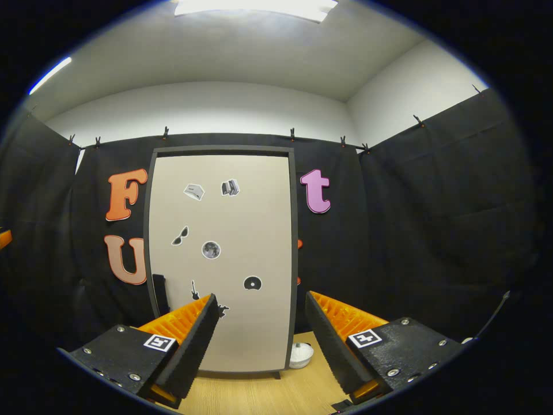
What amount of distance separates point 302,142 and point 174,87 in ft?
4.753

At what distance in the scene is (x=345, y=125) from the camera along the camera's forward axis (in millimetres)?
1725

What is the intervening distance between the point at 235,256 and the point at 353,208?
987 millimetres

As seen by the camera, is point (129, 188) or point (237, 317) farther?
point (129, 188)

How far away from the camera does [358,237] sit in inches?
43.92

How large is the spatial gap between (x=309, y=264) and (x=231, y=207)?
78.3 centimetres

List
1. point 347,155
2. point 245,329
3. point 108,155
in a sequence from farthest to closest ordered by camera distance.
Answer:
1. point 347,155
2. point 108,155
3. point 245,329

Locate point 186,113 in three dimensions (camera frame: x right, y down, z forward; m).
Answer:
(-0.736, -0.918, 1.236)

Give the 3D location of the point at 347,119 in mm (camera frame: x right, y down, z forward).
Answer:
(825, -1132, 1770)

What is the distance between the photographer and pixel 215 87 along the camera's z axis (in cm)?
136.4

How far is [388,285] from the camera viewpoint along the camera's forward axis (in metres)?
0.849

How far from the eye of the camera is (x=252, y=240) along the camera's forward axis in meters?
0.366

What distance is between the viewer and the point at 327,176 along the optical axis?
3.708ft

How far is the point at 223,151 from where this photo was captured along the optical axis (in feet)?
1.302

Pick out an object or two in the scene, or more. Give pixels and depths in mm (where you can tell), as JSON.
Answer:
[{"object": "tall dark cabinet", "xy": [221, 151], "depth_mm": 397}, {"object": "table", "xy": [257, 397]}, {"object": "black handle", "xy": [159, 292], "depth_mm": 307}]

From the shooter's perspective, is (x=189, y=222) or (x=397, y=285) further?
(x=397, y=285)

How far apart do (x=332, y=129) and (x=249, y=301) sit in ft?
5.968

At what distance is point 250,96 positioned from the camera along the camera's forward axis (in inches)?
57.07
